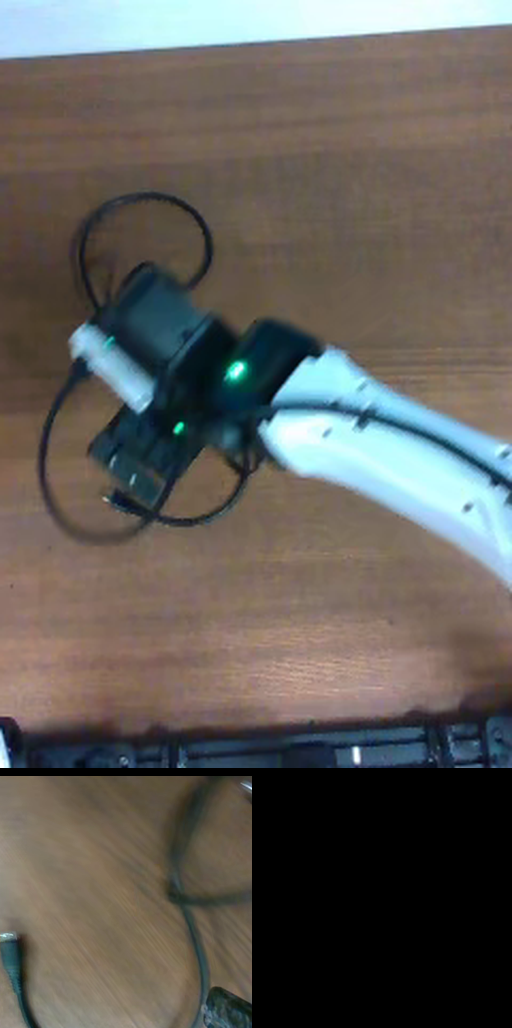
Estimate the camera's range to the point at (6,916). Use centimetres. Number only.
19.4
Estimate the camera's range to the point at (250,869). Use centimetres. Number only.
20.7
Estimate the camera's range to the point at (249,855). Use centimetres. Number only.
20.8
